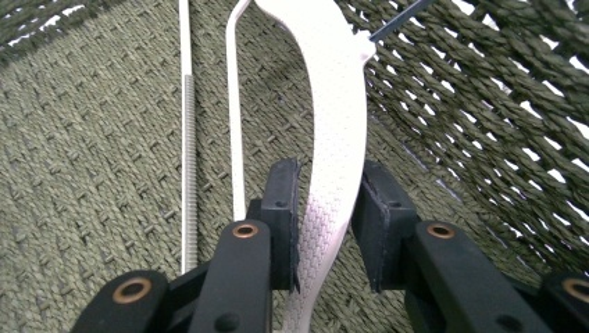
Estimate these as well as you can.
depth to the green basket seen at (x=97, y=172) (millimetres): 187
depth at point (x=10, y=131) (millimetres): 202
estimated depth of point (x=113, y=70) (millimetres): 214
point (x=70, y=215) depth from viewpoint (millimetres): 178
